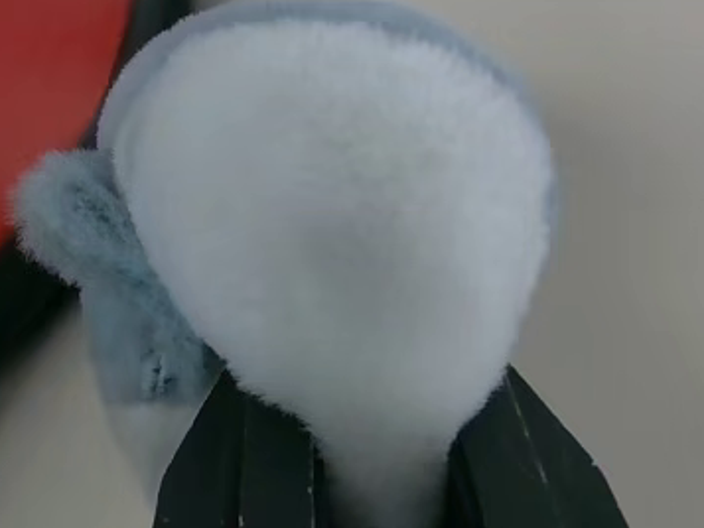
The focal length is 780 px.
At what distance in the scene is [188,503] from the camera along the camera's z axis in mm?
61

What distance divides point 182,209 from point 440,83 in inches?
1.00

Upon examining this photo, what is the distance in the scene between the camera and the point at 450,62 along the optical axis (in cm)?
7.0

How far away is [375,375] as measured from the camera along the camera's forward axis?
64 mm

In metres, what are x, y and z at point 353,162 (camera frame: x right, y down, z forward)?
(0.000, -0.008, 0.064)

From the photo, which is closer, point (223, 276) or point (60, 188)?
point (223, 276)

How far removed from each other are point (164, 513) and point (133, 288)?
0.116ft

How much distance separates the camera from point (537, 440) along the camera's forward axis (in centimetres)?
6.8

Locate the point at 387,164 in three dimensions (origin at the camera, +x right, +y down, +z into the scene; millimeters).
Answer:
(3, -8, 64)

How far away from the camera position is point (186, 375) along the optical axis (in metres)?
0.086

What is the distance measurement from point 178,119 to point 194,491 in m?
0.034

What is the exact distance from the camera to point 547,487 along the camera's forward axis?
64 millimetres

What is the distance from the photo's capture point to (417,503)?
0.067 m

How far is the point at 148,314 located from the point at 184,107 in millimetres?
28

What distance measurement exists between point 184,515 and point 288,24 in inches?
1.70

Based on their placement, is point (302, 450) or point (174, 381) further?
point (174, 381)

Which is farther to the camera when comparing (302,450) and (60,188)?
(60,188)

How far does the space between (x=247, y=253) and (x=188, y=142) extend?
1.3 centimetres

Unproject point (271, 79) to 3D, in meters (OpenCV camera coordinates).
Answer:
(-0.007, -0.016, 0.068)

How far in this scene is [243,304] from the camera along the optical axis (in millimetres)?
66

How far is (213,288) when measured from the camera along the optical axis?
67 mm
